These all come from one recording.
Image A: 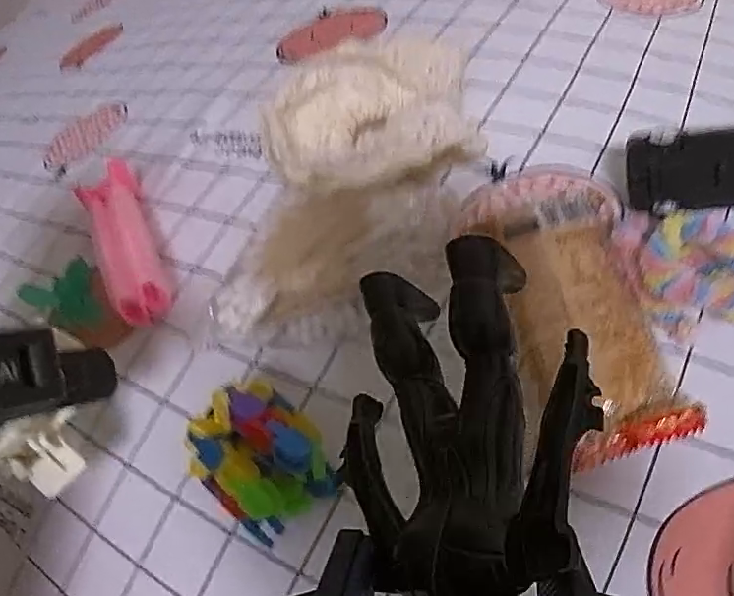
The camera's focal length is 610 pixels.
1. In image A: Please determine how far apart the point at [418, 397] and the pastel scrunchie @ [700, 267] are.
110 millimeters
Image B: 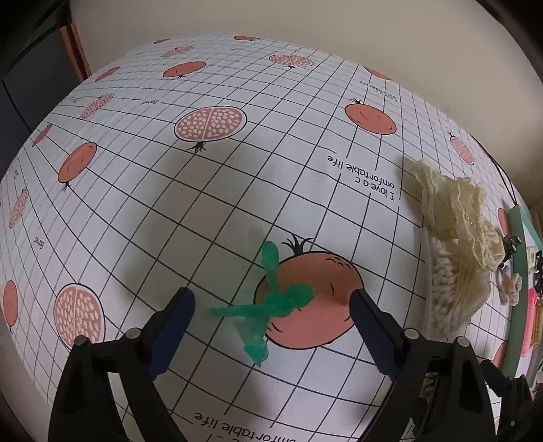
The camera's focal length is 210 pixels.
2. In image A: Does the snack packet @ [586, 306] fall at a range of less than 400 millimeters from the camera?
yep
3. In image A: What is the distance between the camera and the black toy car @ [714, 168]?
196 millimeters
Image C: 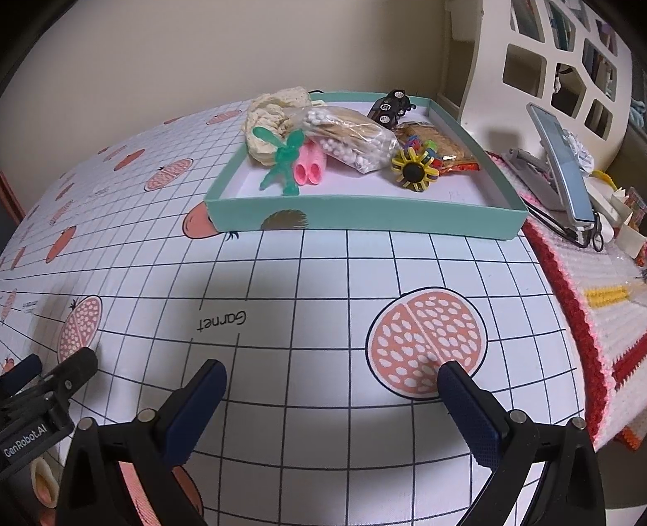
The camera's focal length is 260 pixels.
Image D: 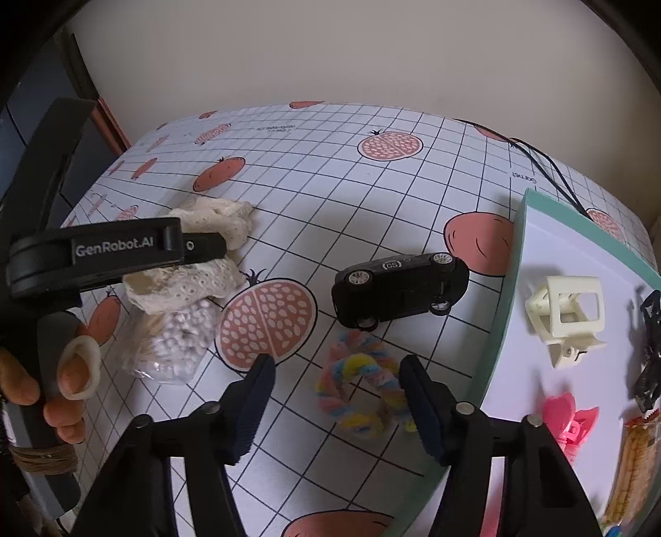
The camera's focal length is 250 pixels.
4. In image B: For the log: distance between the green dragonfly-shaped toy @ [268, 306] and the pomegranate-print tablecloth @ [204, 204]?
82 millimeters
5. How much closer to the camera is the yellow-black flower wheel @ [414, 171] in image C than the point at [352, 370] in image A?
34 millimeters
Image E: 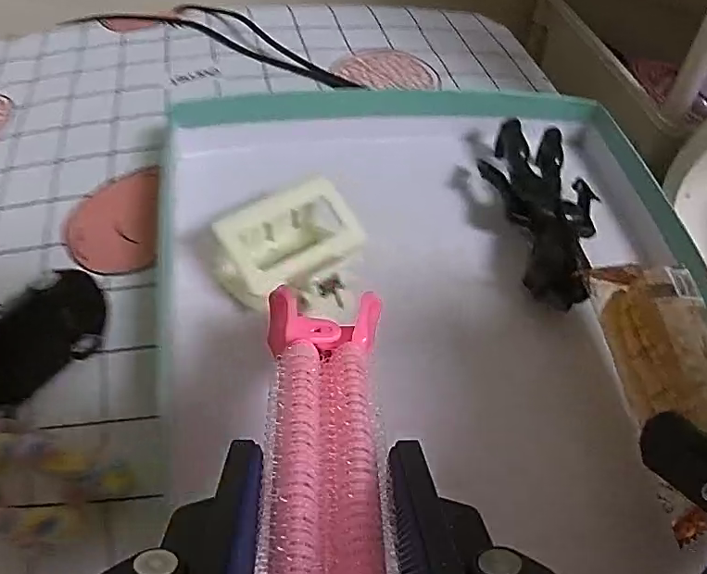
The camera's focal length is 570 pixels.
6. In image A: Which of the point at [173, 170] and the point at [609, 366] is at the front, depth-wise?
the point at [609, 366]
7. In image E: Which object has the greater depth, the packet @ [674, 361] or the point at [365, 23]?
the point at [365, 23]
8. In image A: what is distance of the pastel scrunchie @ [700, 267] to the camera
168 millimeters
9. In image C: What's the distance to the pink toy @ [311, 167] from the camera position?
194 millimeters
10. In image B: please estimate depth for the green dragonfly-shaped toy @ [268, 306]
110 millimeters
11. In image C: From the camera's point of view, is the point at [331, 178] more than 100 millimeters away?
yep
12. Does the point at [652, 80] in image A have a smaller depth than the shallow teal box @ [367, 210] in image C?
nope
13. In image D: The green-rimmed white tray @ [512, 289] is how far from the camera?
109 millimeters
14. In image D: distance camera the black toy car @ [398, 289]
121 millimeters
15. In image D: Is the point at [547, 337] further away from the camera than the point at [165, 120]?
nope
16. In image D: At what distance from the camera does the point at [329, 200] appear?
198 millimeters
